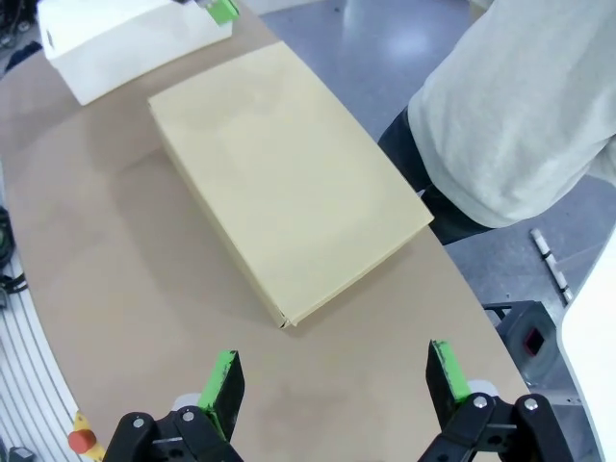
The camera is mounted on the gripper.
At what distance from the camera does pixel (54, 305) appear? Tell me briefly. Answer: Maybe 42.8 centimeters.
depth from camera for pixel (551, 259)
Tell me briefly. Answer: About 139.6 centimeters.
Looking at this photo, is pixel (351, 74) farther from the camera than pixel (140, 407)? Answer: Yes.
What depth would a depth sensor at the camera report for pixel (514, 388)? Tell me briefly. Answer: Somewhere near 42.2 centimeters.
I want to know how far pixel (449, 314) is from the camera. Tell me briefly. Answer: Looks like 45.3 centimeters.
